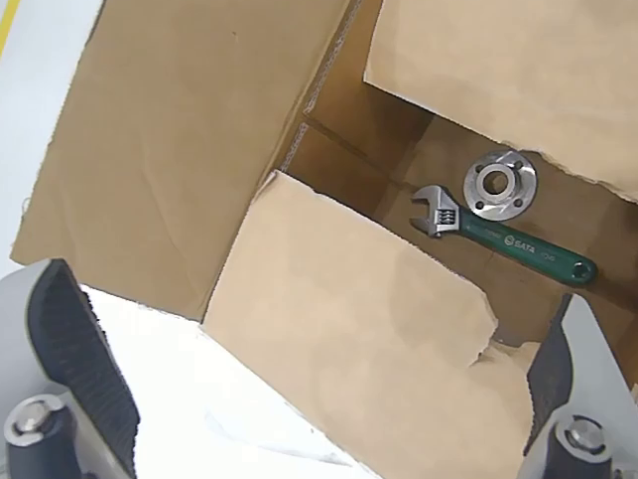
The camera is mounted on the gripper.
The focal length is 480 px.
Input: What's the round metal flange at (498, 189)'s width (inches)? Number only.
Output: 2.3
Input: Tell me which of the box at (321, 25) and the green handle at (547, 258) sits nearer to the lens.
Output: box
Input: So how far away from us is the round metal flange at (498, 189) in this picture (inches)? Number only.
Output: 15.1
